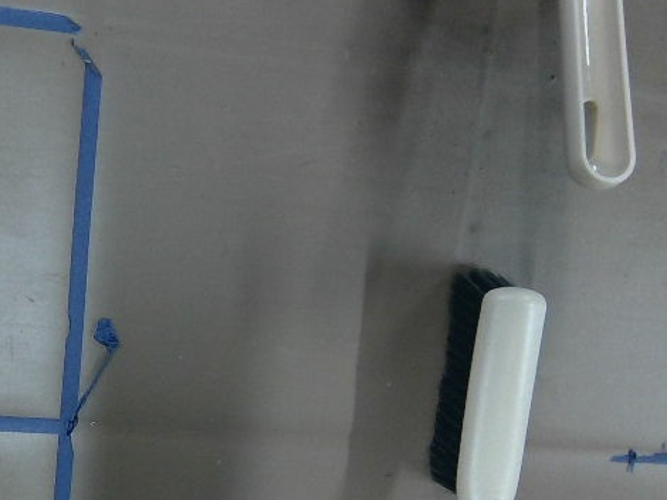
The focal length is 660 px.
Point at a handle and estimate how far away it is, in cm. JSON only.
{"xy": [511, 323], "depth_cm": 37.5}
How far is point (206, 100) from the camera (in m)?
0.390
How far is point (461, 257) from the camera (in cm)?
42.4
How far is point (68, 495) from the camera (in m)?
0.416
